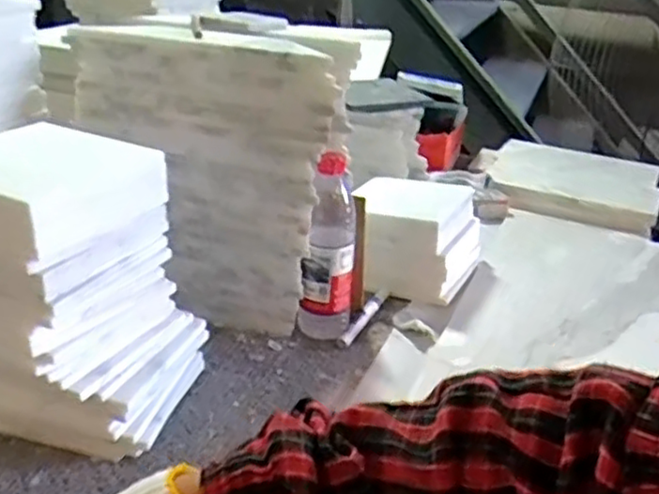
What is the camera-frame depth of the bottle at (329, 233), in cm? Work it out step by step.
Edge pixels: (338, 151), (321, 340)
True size across the line of sight ≈ 22.6 cm
Size in pixels = √((338 - 321)² + (340 - 151)²) = 190 px
Focal length ≈ 700 px
Distance from the camera = focal length · true size / size in pixels = 700 · 22.6 / 190 = 83.3 cm
